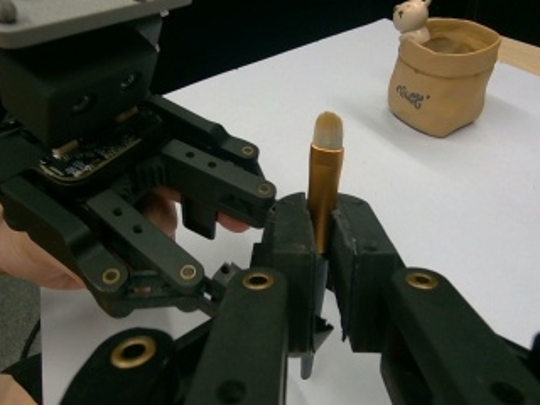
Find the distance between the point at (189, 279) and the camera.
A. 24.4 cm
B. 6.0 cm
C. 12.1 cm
C
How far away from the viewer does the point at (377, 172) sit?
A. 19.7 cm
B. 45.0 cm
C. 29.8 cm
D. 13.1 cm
C
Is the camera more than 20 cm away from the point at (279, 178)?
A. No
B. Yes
B
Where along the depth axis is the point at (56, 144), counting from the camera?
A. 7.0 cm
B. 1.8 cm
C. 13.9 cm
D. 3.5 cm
C
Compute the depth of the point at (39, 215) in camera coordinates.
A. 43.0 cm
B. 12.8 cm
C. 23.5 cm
B
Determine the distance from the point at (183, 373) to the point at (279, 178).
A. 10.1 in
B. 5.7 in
A
